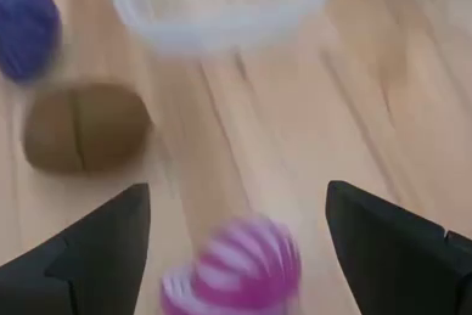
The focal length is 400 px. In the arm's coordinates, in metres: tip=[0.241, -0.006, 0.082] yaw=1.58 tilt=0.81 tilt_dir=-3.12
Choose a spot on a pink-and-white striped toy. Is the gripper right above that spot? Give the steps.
Pink-and-white striped toy: pixel (226, 296)
Where the gripper would land: (228, 242)
Gap right in the image ≈ -0.001 m
Gap up in the image ≈ -0.022 m
Image right, in the arm's axes = (cos(yaw), sin(yaw)) = (cos(1.58), sin(1.58)) = (-0.009, 1.000)
Image up, in the arm's axes = (-sin(yaw), cos(yaw)) = (-1.000, -0.009)
Move = gap right * image right + gap up * image up = -0.001 * (-0.009, 1.000) + (-0.022) * (-1.000, -0.009) = (0.022, -0.001) m
New position = tip + move = (0.241, -0.006) + (0.022, -0.001) = (0.263, -0.007) m
Length of the move = sqrt(0.022^2 + (-0.001)^2) = 0.022 m
Lined up (within 0.02 m)? 0.022 >= 0.02, so no
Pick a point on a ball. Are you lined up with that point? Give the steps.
Ball: pixel (18, 15)
Where the gripper would land: (228, 242)
Gap right in the image ≈ -0.119 m
Gap up in the image ≈ 0.128 m
Image right, in the arm's axes = (cos(yaw), sin(yaw)) = (cos(1.58), sin(1.58)) = (-0.009, 1.000)
Image up, in the arm's axes = (-sin(yaw), cos(yaw)) = (-1.000, -0.009)
Move = gap right * image right + gap up * image up = -0.119 * (-0.009, 1.000) + 0.128 * (-1.000, -0.009) = (-0.127, -0.120) m
New position = tip + move = (0.241, -0.006) + (-0.127, -0.120) = (0.114, -0.126) m
Length of the move = sqrt((-0.127)^2 + (-0.120)^2) = 0.175 m
Lined up (within 0.02 m)? 0.175 >= 0.02, so no
